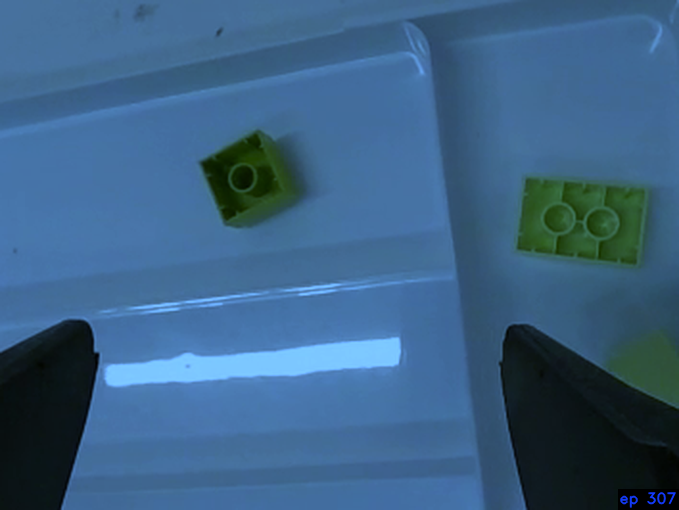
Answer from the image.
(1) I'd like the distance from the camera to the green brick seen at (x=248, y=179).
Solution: 336 mm
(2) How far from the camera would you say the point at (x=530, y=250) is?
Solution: 299 mm
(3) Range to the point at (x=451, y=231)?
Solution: 326 mm
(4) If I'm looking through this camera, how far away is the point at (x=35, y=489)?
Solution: 120 mm
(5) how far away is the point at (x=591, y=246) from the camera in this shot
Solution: 295 mm
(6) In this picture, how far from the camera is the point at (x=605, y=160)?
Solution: 314 mm
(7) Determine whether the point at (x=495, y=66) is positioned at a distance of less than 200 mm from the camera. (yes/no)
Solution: No
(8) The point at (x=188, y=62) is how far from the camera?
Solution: 340 mm
